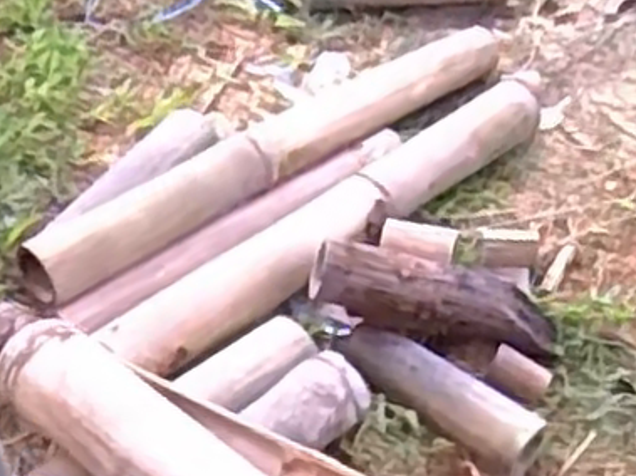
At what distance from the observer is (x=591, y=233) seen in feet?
3.48

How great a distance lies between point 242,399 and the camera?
858mm

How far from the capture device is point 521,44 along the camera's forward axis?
130.7 centimetres

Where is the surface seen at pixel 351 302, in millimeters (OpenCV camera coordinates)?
(28, 54, 906)

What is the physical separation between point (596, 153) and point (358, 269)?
1.234ft

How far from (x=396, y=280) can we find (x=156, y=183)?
240mm

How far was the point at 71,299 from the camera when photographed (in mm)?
911

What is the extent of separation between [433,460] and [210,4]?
68.8cm

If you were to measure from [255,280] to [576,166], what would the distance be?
1.280 ft

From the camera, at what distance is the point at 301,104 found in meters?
1.18

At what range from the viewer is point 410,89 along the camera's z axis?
1164 mm

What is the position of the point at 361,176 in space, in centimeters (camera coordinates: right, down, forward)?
(4.2, -5.7, 103.4)

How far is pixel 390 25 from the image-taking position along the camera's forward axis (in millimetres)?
1313

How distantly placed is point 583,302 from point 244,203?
0.32 meters

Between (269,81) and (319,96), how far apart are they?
7.6 cm

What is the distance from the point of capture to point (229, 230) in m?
0.98

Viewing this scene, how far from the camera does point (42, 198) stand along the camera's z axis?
1069 millimetres

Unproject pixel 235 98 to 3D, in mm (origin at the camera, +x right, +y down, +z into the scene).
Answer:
(-89, -154, 1240)
